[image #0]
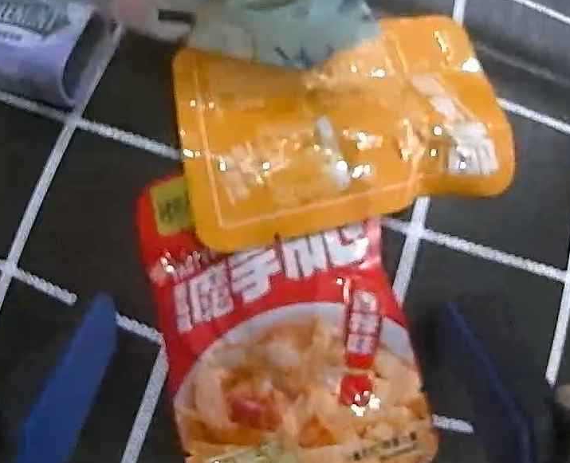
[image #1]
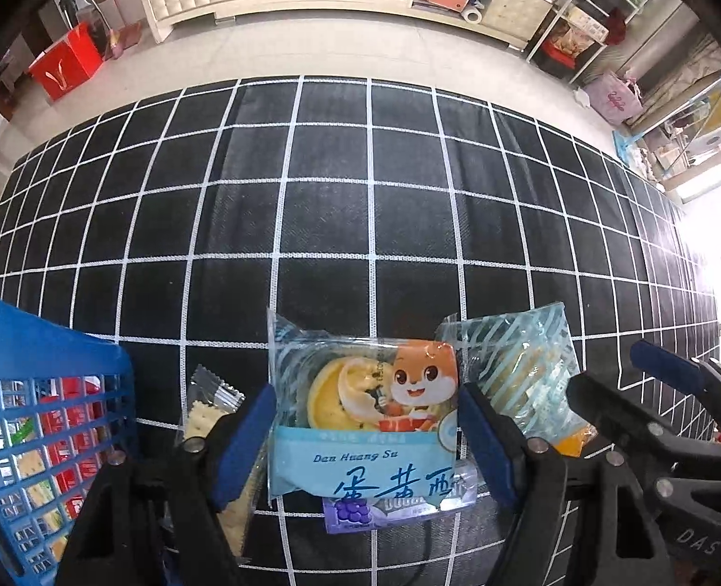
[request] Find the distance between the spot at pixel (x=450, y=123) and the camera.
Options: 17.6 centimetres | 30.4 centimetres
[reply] 17.6 centimetres
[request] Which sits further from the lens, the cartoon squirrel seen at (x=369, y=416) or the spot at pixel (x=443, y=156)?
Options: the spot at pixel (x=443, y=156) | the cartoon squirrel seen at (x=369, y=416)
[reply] the spot at pixel (x=443, y=156)
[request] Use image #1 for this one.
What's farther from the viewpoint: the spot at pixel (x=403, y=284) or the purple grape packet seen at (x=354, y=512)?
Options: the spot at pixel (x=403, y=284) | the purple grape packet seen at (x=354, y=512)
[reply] the spot at pixel (x=403, y=284)
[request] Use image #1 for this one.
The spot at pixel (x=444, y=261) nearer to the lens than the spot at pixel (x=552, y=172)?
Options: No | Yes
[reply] Yes
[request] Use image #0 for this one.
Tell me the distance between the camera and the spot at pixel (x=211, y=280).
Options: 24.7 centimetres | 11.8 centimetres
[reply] 11.8 centimetres
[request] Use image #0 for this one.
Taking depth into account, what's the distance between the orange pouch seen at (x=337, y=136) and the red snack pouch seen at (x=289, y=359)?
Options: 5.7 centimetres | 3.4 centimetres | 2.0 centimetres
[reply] 5.7 centimetres
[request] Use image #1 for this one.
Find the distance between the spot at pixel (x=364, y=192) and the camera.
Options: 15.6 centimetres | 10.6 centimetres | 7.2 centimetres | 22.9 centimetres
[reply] 15.6 centimetres
